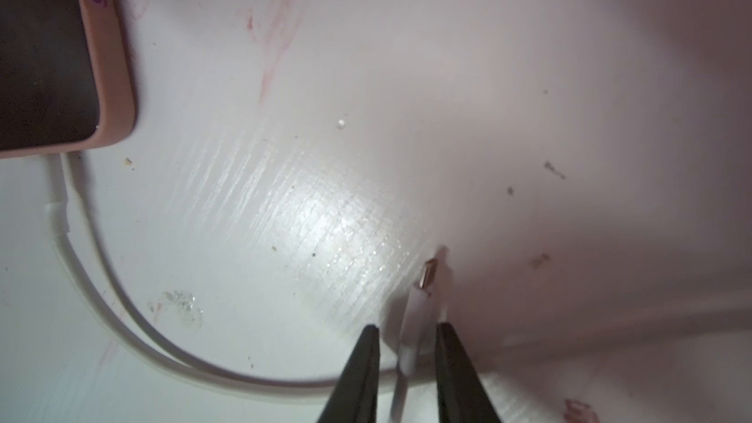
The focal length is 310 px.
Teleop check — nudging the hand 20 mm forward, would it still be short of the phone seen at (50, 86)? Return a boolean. True
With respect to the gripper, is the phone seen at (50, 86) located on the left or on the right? Left.
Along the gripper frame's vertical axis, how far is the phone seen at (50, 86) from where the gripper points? 65 mm up.
